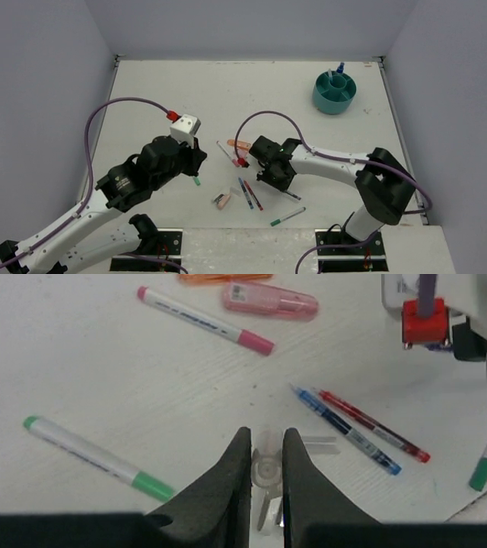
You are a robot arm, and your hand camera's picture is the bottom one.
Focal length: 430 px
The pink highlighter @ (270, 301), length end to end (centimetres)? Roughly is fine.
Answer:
9 centimetres
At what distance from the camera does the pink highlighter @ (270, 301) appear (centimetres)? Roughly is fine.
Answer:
37 centimetres
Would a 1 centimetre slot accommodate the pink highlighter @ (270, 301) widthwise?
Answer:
No
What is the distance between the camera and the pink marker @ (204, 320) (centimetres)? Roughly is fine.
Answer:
36 centimetres
